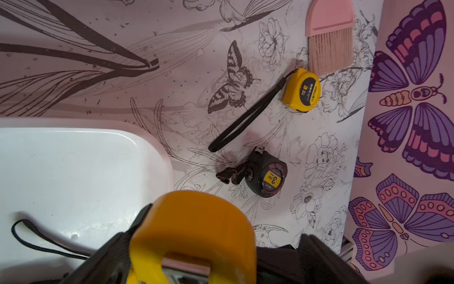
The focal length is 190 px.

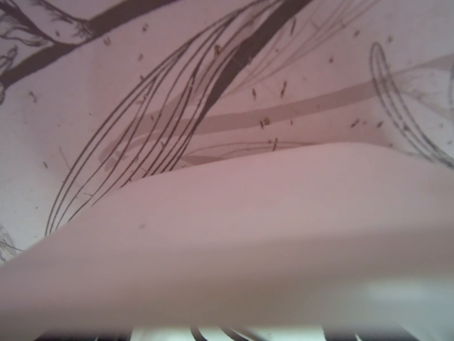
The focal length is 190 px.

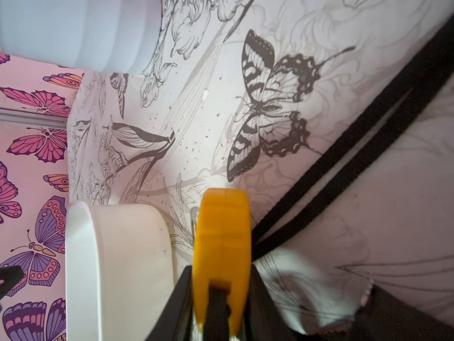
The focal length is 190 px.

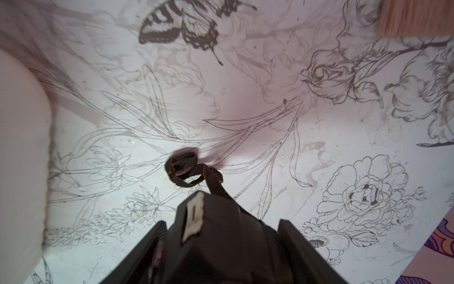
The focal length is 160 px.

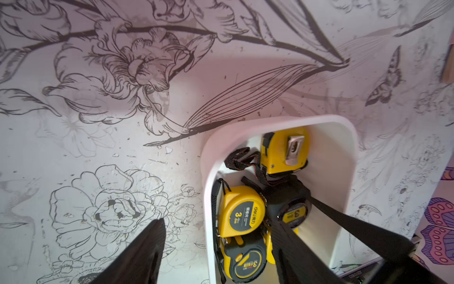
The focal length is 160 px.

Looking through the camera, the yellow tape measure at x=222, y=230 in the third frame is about 8 centimetres away.
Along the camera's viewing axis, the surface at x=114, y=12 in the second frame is 6 centimetres out.
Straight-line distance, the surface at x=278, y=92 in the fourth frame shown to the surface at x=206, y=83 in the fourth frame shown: 7 centimetres.
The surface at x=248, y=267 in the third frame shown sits 8 centimetres from the camera.
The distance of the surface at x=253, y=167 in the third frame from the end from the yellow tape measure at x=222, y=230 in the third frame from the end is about 5 centimetres.
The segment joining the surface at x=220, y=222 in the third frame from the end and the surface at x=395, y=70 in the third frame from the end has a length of 9 centimetres.
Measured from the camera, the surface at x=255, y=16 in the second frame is 6 centimetres away.
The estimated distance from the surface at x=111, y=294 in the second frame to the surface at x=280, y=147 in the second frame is 8 centimetres.
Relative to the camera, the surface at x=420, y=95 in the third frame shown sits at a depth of 7 centimetres.
